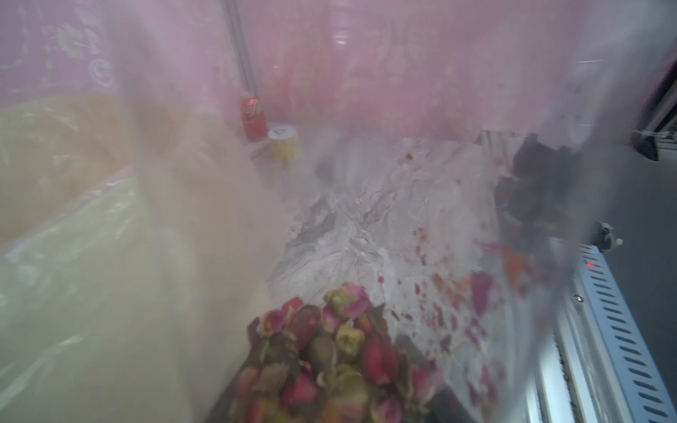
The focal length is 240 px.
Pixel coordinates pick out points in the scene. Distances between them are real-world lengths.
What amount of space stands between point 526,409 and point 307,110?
0.793m

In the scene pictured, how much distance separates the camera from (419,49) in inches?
22.82

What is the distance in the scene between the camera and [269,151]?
63.4 cm

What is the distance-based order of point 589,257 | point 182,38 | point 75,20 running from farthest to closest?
point 182,38 > point 75,20 > point 589,257

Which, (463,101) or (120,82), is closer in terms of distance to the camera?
(120,82)

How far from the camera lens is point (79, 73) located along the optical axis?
0.424 metres

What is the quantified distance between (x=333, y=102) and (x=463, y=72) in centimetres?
35.9

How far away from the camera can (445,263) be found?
1.188ft

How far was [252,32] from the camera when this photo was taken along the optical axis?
694 mm

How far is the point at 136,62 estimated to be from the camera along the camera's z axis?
50.4 centimetres

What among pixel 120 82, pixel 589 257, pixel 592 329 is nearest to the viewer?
pixel 592 329

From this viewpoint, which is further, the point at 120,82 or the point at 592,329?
the point at 120,82

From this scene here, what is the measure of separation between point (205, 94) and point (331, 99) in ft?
1.179

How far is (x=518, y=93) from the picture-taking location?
0.564 m

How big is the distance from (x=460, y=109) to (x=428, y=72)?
0.125m

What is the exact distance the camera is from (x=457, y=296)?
325 mm

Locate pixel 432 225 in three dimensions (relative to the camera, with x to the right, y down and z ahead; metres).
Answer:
(0.168, 0.030, 0.416)

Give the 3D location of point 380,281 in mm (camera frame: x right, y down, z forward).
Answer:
(66, 102, 350)

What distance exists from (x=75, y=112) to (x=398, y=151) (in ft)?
1.781

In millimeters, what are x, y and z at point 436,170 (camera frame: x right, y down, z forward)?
(221, -77, 523)

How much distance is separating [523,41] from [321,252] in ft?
1.953

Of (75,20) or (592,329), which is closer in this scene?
(592,329)

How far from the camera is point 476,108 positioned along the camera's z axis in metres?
0.611
